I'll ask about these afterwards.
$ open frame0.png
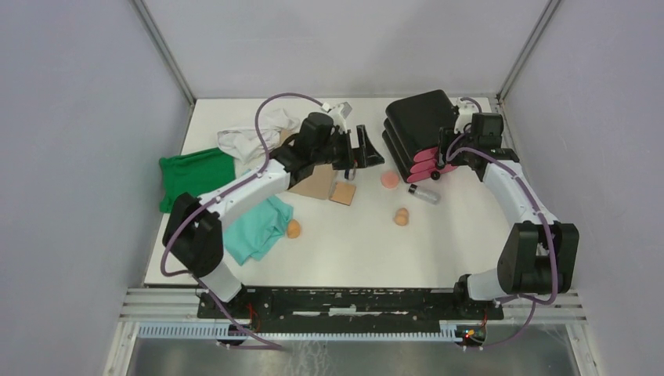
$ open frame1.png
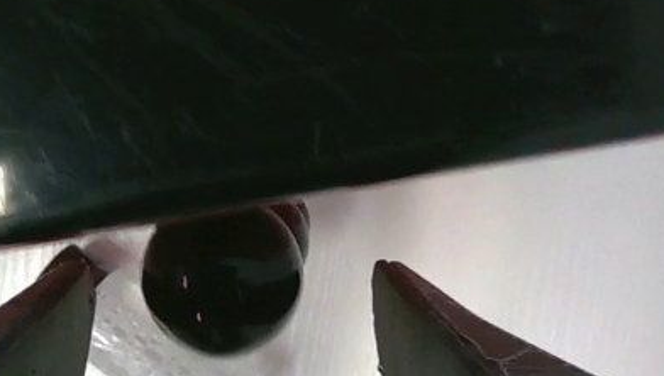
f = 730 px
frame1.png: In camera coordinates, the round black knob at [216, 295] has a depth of 5.4 inches.
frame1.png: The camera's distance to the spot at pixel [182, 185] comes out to 4.2 inches.
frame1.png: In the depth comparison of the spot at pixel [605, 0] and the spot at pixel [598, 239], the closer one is the spot at pixel [605, 0].
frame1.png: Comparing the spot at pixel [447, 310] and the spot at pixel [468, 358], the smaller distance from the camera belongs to the spot at pixel [468, 358].
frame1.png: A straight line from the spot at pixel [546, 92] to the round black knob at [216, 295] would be 2.7 inches long.
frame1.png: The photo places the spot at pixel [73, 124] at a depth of 4.2 inches.
